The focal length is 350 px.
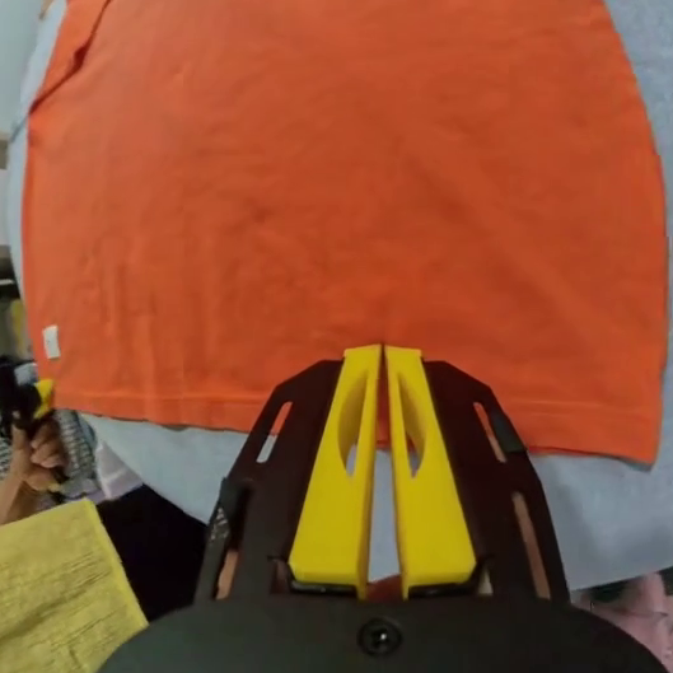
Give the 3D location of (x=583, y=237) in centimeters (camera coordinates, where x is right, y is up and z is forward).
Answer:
(12.2, 5.4, 14.9)

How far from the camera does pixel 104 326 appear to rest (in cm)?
34.5

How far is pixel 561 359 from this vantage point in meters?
0.161

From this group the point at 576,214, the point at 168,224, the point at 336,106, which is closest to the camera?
the point at 576,214

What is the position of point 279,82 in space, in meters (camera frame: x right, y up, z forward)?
(-0.046, 0.179, 0.218)

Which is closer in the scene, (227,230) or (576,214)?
(576,214)

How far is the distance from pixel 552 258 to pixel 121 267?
35.9cm

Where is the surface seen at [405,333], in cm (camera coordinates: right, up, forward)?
(3.9, 0.2, 20.1)

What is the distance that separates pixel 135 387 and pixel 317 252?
0.797 ft

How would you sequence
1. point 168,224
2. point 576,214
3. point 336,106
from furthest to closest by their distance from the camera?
point 168,224, point 336,106, point 576,214

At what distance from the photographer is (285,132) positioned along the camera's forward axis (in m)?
0.220

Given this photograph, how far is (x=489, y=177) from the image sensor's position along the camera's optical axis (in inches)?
6.62

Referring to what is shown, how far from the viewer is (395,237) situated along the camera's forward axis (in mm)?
197

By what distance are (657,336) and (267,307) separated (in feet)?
0.774

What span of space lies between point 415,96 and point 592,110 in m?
0.099

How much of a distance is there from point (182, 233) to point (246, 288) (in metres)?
0.082

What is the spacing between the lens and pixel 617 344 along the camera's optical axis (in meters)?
0.145

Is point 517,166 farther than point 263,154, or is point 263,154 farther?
point 263,154

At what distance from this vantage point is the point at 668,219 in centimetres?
12.9

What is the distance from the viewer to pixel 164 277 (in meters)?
0.288

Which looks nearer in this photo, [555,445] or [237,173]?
[555,445]

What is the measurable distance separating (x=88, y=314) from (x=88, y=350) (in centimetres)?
4.3

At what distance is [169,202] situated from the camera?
27.6 centimetres
